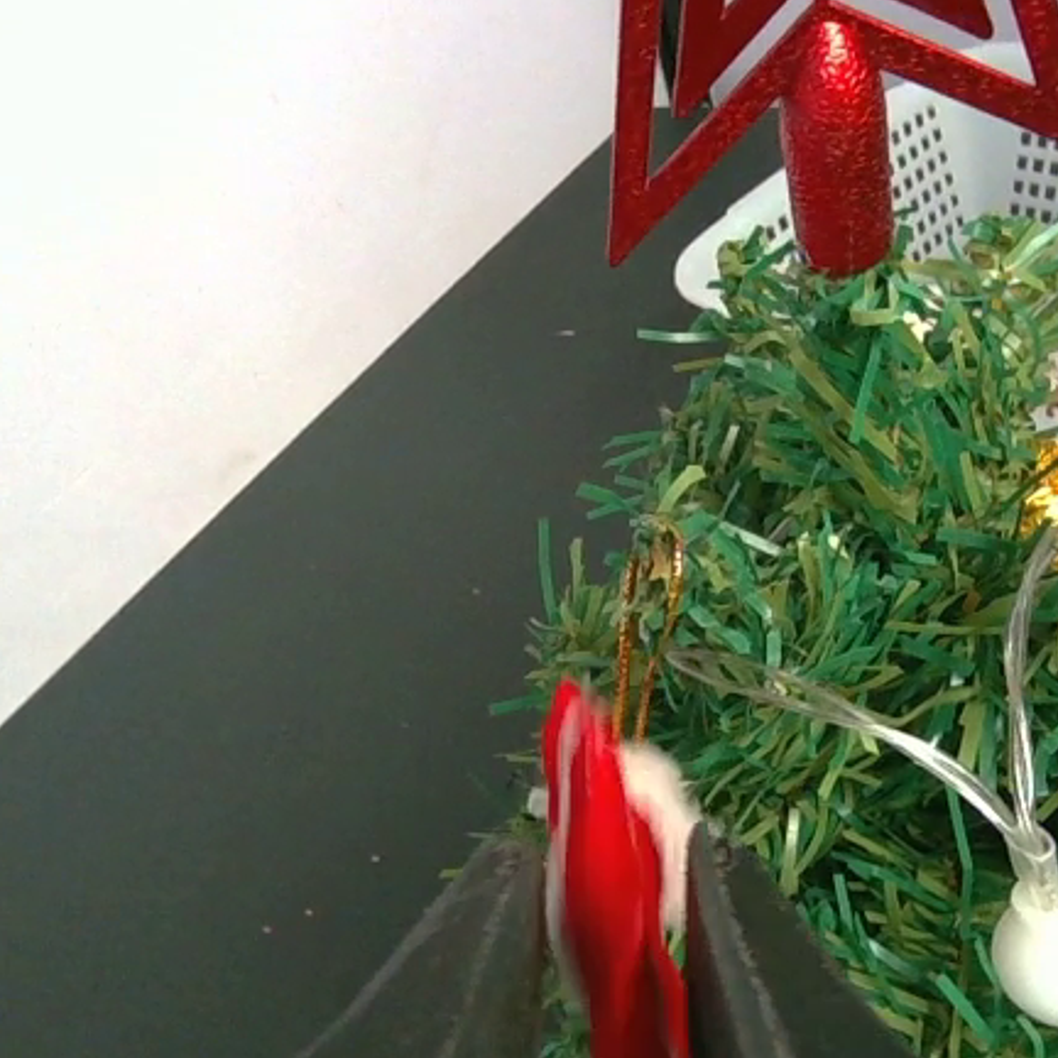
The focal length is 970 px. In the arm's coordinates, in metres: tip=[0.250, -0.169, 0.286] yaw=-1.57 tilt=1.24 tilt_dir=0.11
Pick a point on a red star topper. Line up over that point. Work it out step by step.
Red star topper: pixel (819, 72)
Spot straight below the gripper: (618, 887)
Error right in the picture ≈ 0.035 m
Error up in the picture ≈ 0.065 m
Picture right, in the arm's axes = (cos(yaw), sin(yaw)) = (cos(-1.57), sin(-1.57)) = (0.001, -1.000)
Picture up, in the arm's axes = (-sin(yaw), cos(yaw)) = (1.000, 0.001)
Move = error right × picture right + error up × picture up = 0.035 × (0.001, -1.000) + 0.065 × (1.000, 0.001) = (0.065, -0.035) m
New position = tip + move = (0.250, -0.169) + (0.065, -0.035) = (0.315, -0.204) m
Distance to move = √(0.065² + (-0.035)²) = 0.074 m
Lined up to begin with (within 0.02 m)? 0.074 ≥ 0.02, so no
